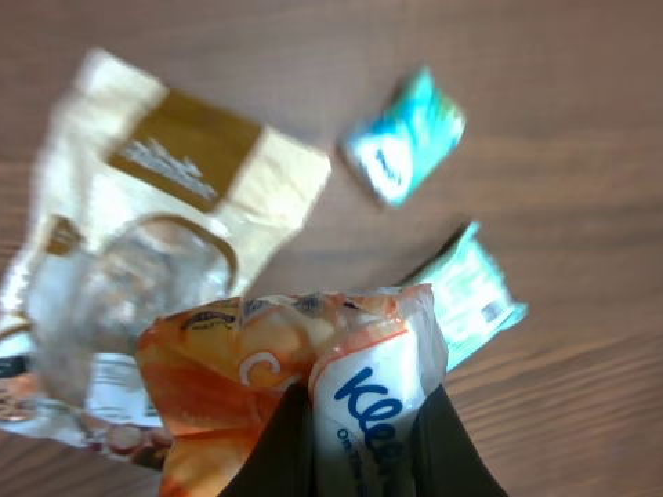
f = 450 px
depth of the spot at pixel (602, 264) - 34.7 centimetres
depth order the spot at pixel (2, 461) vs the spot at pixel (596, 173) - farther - the spot at pixel (596, 173)
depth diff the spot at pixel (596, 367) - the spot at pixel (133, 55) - 7.6 centimetres
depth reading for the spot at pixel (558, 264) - 34.0 centimetres
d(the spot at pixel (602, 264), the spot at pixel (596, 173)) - 7.2 centimetres
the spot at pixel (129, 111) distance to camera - 26.9 centimetres
